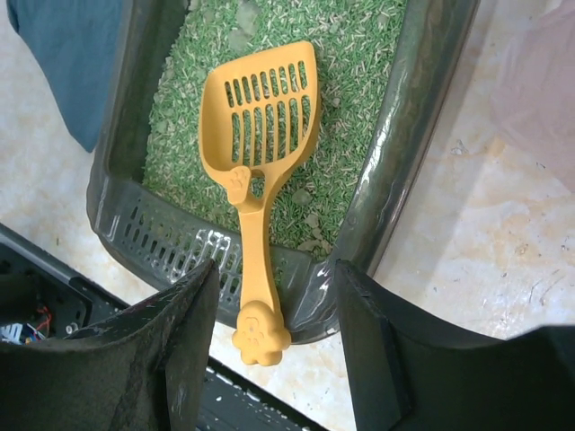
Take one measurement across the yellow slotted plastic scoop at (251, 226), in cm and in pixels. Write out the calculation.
Physical size: about 23.8 cm
Endpoints: (243, 360), (263, 52)
Size in pixels = sqrt((263 - 243)^2 + (360 - 52)^2) = 309 px
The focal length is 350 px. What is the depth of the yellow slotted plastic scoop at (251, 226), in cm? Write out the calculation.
Depth = focal length * physical size / size in pixels = 350 * 23.8 / 309 = 27.0 cm
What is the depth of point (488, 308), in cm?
26.6
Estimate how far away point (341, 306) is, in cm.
13.1
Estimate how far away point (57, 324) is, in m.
0.425
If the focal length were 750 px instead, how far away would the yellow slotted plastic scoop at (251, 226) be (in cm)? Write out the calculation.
Depth = focal length * physical size / size in pixels = 750 * 23.8 / 309 = 57.8 cm
